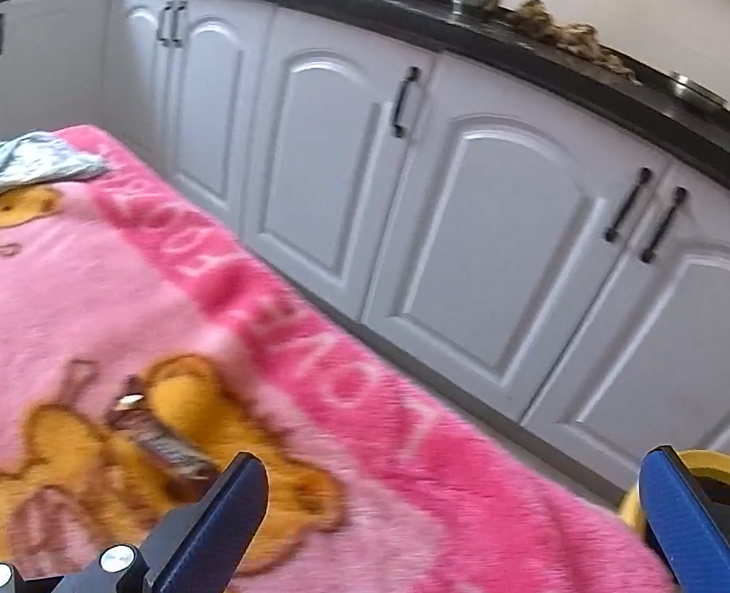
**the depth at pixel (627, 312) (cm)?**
It's roughly 68 cm from the lens.

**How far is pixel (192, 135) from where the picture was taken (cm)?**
Somewhere near 119 cm.

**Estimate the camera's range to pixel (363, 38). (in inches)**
Somewhere near 31 in.

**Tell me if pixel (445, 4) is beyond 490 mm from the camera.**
yes

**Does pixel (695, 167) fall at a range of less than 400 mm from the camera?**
no

